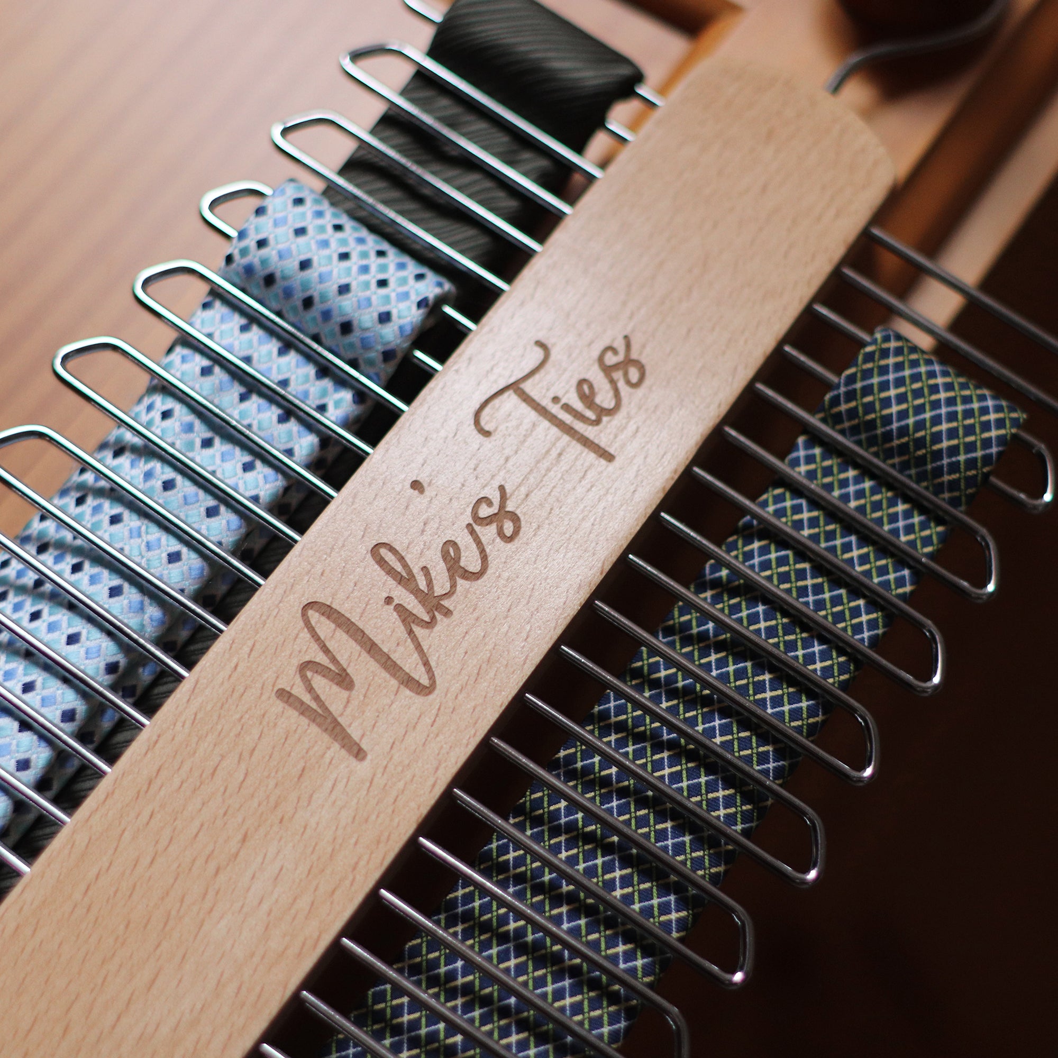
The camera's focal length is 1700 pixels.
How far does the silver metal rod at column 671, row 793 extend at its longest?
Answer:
2.7 in
